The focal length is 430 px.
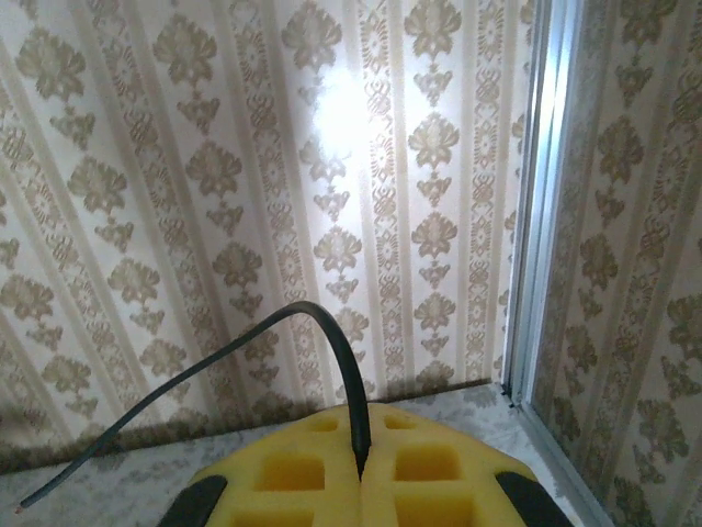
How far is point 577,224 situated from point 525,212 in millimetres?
79

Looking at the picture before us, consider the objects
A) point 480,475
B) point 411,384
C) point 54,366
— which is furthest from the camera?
point 411,384

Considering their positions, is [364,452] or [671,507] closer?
[364,452]

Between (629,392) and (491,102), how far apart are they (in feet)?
1.28

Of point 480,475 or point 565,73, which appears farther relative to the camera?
point 565,73

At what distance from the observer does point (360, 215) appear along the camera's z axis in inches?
23.26

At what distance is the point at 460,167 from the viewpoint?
22.89 inches

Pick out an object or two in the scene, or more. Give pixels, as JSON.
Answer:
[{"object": "black cable", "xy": [335, 342]}]

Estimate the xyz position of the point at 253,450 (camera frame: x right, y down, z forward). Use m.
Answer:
(-0.017, 0.031, 0.071)

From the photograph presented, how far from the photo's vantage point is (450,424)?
681 millimetres

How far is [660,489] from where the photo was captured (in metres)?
0.47

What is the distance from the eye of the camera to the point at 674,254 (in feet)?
1.32

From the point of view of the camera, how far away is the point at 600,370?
545 mm

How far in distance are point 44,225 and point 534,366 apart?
2.458 feet

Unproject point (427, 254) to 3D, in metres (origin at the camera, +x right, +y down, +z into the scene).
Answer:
(0.108, -0.013, 0.634)

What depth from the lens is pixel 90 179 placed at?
1.685 feet

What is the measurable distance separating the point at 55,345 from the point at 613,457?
30.47 inches

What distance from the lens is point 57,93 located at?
1.536 ft
